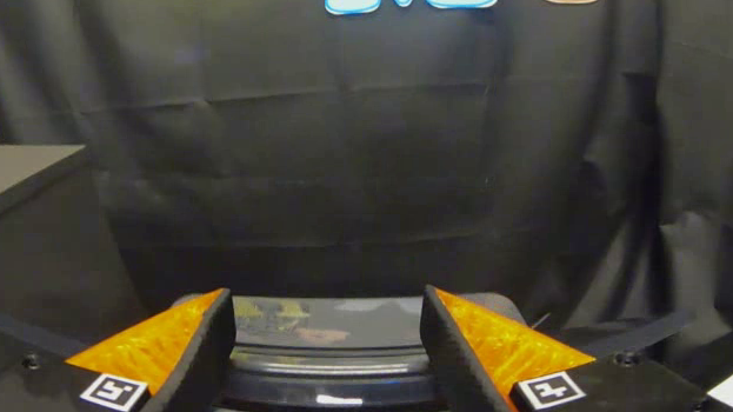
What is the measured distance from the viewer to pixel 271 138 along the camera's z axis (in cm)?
78.9

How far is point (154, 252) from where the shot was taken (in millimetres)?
879

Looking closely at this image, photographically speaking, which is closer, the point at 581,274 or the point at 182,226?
the point at 182,226

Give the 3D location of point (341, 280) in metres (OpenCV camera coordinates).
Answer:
(-0.058, 0.215, 0.943)

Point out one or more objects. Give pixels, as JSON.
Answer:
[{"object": "top-loading washing machine", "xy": [337, 394]}, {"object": "glossy dark lid", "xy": [325, 327]}]

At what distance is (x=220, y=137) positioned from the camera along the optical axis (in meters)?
0.78

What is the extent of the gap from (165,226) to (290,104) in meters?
0.46

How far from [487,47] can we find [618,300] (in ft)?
2.71

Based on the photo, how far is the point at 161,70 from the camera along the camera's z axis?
0.71 meters

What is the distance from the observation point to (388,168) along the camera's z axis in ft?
2.69

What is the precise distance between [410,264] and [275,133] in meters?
0.47

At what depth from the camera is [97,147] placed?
74.5 centimetres

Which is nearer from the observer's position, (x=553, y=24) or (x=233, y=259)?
(x=553, y=24)

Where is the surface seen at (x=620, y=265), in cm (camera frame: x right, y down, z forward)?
(69.2, 21.7, 87.9)

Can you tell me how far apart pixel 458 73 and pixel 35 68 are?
3.236ft

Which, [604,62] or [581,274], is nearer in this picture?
[604,62]

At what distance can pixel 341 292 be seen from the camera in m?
0.96

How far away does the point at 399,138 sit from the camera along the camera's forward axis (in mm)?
790
